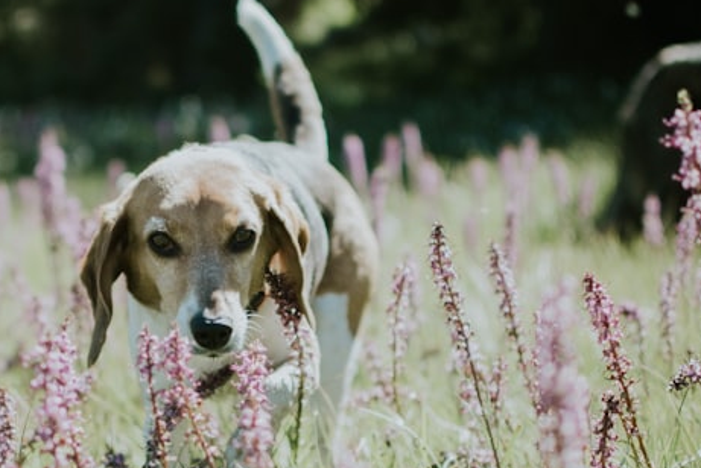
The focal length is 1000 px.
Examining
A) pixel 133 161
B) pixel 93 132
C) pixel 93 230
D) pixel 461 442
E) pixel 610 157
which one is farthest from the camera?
pixel 93 132

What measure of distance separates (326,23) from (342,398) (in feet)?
145

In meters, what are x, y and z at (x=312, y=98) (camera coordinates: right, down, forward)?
(-0.20, -0.69, 5.16)

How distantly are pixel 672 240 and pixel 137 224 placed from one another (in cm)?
437

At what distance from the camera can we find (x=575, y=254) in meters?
6.51

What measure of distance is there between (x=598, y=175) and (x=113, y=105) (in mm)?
14295

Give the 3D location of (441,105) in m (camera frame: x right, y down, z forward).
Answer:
(1.51, -2.19, 17.74)

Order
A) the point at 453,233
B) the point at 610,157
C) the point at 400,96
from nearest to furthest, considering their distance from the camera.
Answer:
1. the point at 453,233
2. the point at 610,157
3. the point at 400,96

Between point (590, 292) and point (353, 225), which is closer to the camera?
point (590, 292)

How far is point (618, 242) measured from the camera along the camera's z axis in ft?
22.2

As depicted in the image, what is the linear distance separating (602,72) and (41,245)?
52.1 ft

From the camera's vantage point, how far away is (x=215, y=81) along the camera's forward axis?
870 inches

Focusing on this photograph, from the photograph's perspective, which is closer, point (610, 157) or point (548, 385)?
point (548, 385)

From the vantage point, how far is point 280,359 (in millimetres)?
3748

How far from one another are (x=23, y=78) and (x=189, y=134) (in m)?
12.3

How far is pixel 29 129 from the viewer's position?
15669mm

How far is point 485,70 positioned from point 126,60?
8.32 meters

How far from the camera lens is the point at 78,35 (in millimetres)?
24234

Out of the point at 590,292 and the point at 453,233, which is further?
the point at 453,233

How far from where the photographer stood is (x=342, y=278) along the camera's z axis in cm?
404

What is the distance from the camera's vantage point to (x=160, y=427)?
2161mm

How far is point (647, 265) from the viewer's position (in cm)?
593

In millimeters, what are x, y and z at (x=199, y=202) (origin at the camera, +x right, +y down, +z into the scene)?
(-521, -108, 3409)
